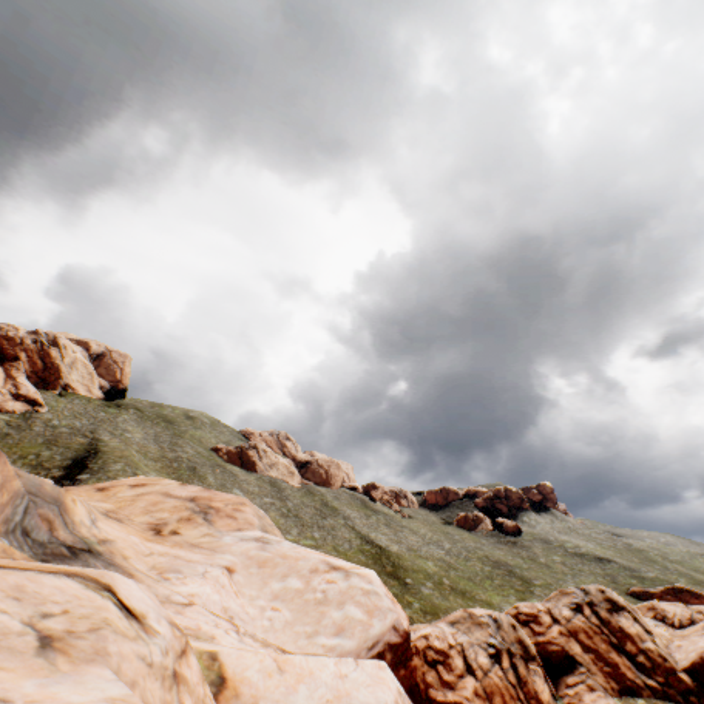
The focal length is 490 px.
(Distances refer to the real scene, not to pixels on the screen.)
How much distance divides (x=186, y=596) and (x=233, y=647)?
3.34 metres

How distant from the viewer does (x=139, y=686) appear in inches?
260

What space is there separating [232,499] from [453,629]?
23.3 metres

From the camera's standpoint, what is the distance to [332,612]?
56.3 feet

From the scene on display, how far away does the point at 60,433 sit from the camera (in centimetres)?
7791

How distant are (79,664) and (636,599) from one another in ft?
260

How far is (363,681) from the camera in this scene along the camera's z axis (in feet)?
38.0

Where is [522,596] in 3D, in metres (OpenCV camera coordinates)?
(22.28, 31.88, 60.79)

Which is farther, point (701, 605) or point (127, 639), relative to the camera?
point (701, 605)

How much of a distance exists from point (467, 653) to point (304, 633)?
24.6 m

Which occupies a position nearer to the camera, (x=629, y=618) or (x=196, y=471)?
(x=629, y=618)

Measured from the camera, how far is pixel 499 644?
36.0m

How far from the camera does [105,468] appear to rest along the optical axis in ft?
206

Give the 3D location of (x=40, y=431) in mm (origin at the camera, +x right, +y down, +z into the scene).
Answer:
(-45214, 12161, 76679)

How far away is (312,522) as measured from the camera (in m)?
74.3

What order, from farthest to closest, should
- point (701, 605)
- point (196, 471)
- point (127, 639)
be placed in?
point (196, 471)
point (701, 605)
point (127, 639)

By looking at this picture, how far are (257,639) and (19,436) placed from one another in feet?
243

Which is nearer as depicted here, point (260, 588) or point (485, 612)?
point (260, 588)

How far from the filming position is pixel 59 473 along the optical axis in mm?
62463

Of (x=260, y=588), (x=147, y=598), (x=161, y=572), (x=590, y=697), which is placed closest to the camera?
(x=147, y=598)

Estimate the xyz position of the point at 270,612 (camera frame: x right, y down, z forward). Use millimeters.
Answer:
(-2681, 8995, 16865)

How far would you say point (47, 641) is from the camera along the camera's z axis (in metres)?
6.25

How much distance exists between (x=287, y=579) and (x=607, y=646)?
3979cm
